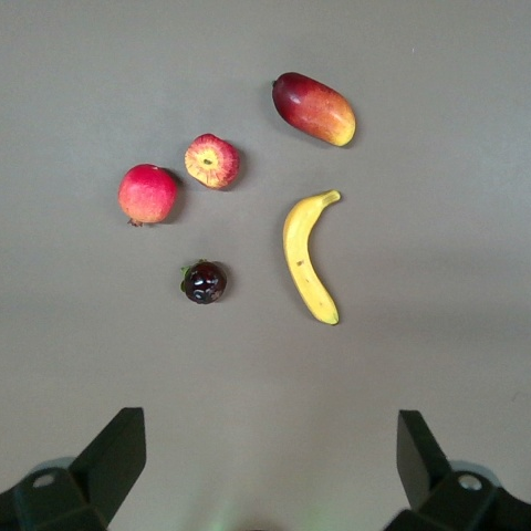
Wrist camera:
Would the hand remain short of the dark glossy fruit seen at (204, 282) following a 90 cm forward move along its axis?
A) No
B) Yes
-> A
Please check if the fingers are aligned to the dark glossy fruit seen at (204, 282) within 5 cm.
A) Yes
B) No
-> B
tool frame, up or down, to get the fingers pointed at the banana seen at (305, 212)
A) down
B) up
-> B
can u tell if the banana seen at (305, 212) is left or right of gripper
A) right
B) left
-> A
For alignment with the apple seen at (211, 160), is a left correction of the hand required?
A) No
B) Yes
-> B
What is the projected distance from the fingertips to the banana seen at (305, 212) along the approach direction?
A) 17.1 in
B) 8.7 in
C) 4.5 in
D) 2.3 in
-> A
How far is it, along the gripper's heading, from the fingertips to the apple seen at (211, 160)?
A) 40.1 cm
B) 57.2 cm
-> A
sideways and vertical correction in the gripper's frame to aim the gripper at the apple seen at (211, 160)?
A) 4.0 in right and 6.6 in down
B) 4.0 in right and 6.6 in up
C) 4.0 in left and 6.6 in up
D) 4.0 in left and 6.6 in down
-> C
